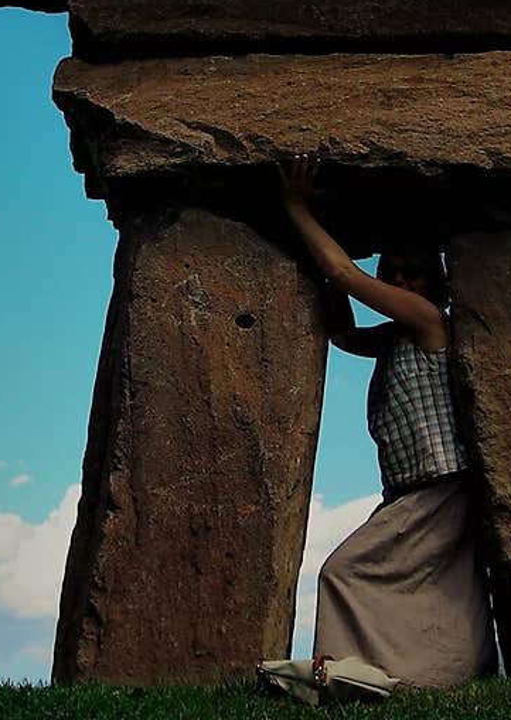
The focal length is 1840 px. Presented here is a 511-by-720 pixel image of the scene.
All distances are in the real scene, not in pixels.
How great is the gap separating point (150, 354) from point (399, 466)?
4.47ft

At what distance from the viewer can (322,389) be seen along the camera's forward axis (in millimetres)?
8941

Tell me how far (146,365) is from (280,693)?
1.70m

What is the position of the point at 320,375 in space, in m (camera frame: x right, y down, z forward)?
(0.32, 0.07, 8.91)

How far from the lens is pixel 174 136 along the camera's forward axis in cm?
872

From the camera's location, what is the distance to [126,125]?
874 cm

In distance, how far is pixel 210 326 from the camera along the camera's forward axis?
8.76m

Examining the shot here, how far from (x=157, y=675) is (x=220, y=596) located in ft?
1.48

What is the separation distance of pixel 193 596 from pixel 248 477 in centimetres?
60

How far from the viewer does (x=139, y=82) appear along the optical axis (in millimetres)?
8910

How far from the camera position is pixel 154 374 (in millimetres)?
8661

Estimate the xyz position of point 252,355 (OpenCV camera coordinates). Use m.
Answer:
(-0.01, -0.02, 8.75)

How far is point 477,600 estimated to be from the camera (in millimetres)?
8901

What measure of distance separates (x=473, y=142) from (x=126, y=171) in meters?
1.66

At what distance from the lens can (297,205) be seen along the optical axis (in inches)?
350

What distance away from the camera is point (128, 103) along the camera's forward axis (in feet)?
29.0

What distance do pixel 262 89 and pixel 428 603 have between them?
2.60 meters

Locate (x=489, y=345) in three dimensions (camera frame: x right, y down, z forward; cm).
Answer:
(113, -7, 888)
